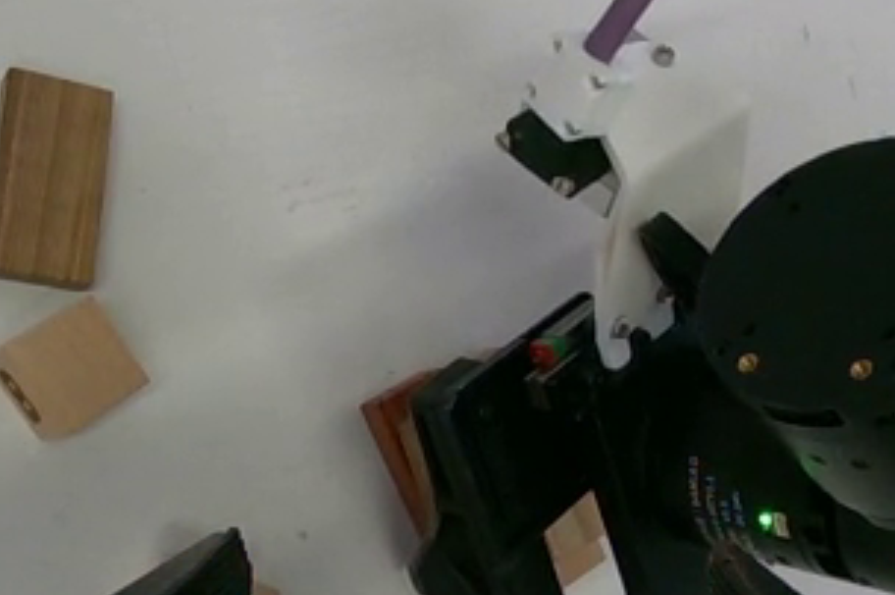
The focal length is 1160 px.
Wider than 4.8cm? I mean the tan cube at 69,366.
Options: No | Yes
Answer: No
Depth reading at the brown wood block at 57,122?
Options: 18cm | 61cm | 33cm
Answer: 33cm
